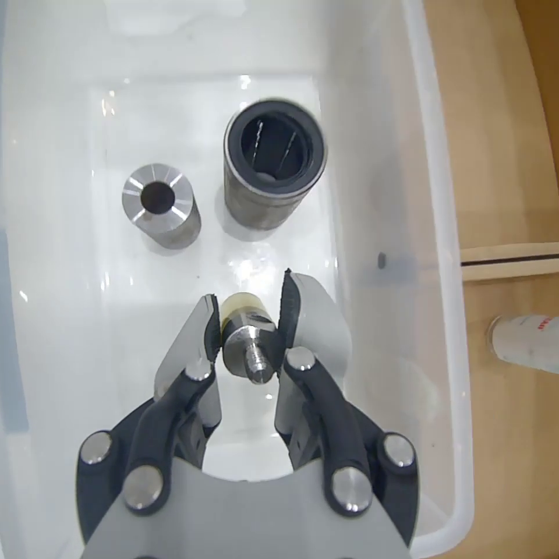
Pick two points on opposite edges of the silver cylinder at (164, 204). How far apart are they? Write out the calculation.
Actual size: about 3.7 cm
Endpoints: (143, 231), (186, 178)
Size in the image = sqrt((186 - 143)^2 + (231 - 178)^2) = 68 px
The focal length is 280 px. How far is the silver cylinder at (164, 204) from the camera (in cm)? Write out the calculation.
Distance = focal length * actual size / size in the image = 280 * 3.7 / 68 = 15.2 cm
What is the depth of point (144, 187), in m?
0.148
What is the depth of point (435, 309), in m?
0.120
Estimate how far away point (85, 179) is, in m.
0.193
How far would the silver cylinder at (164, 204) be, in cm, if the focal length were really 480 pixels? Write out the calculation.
Distance = focal length * actual size / size in the image = 480 * 3.7 / 68 = 26.1 cm
